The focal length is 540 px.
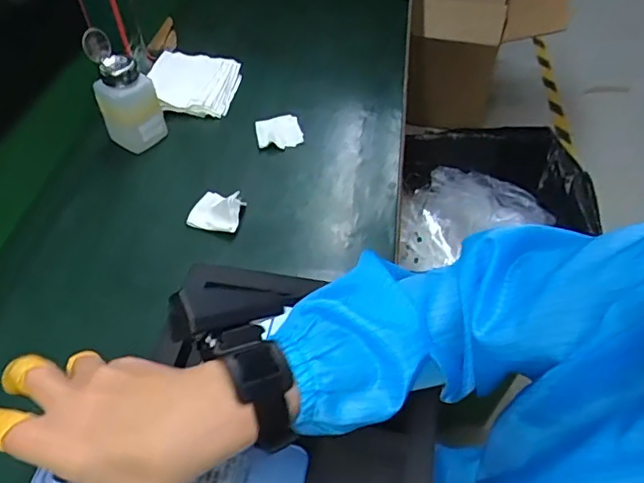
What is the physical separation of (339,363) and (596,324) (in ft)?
0.465

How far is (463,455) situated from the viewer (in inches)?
22.43

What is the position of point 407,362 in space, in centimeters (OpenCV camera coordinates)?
(5.1, 7.2, 32.2)

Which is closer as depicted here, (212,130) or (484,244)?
(484,244)

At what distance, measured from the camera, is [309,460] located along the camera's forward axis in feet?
1.236

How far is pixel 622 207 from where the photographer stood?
5.756ft

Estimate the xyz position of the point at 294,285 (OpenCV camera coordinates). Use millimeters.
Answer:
(-24, 38, 462)

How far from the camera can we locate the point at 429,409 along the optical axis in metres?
0.379

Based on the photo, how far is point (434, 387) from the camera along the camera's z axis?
379mm

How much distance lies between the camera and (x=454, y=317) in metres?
0.351

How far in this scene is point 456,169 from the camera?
34.17 inches

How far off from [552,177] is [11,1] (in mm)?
858

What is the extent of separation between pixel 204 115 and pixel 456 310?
1.450 feet

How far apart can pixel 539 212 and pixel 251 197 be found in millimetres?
467

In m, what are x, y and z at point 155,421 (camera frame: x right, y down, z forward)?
(-0.090, 0.098, 0.294)

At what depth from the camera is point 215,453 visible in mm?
298

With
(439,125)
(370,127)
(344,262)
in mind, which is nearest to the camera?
(344,262)

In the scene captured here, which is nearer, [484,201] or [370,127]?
[370,127]

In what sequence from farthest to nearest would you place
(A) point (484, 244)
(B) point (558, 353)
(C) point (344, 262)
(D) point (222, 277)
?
(C) point (344, 262) > (D) point (222, 277) > (A) point (484, 244) > (B) point (558, 353)

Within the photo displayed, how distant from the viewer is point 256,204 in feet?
1.878

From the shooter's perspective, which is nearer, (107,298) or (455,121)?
(107,298)

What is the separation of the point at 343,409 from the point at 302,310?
0.064 metres

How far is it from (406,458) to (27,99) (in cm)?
91.0
